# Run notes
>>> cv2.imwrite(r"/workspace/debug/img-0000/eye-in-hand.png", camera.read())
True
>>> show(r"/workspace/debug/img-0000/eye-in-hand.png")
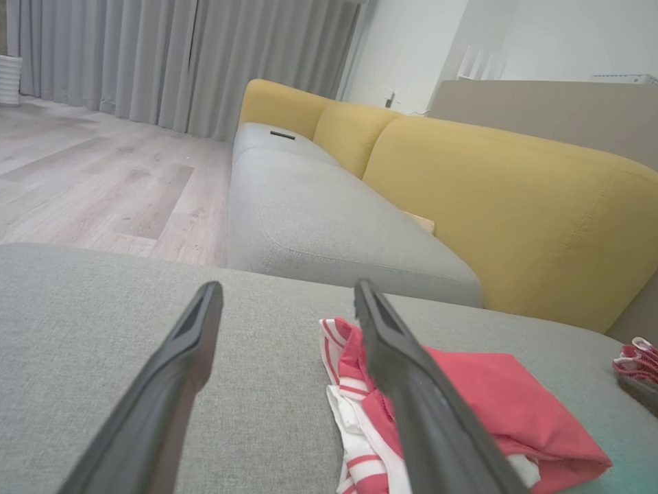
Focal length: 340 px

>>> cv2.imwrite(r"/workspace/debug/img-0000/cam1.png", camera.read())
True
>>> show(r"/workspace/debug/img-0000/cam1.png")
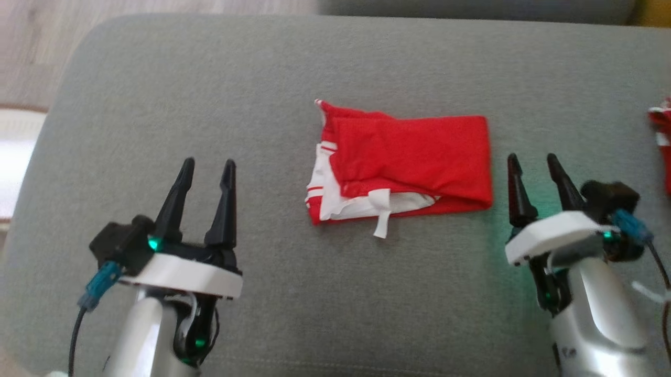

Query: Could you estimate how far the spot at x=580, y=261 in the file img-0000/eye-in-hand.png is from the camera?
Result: 74.7 cm
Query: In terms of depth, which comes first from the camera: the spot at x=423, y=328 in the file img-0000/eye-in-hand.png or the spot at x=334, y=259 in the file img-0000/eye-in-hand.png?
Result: The spot at x=423, y=328 in the file img-0000/eye-in-hand.png
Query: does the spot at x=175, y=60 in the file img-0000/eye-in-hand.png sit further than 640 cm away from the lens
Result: No
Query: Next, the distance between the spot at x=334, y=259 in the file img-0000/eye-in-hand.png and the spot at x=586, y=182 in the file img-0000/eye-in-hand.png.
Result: 53.6 cm
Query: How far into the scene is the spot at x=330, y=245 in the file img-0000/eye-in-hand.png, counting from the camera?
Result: 69.2 cm
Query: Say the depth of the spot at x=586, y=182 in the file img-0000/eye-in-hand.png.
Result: 73.7 cm
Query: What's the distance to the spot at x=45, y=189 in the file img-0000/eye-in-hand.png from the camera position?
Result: 124.1 cm
